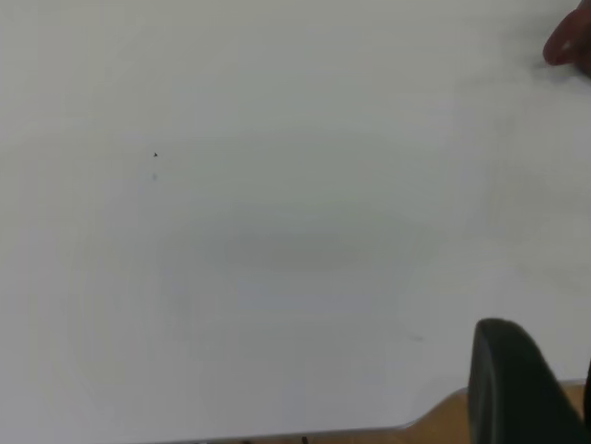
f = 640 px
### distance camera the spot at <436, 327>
0.481 m.

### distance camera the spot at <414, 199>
0.524 m.

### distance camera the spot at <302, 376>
0.468 m.

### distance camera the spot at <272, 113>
0.558 m.

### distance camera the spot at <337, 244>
0.509 m.

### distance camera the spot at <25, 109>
0.563 m.

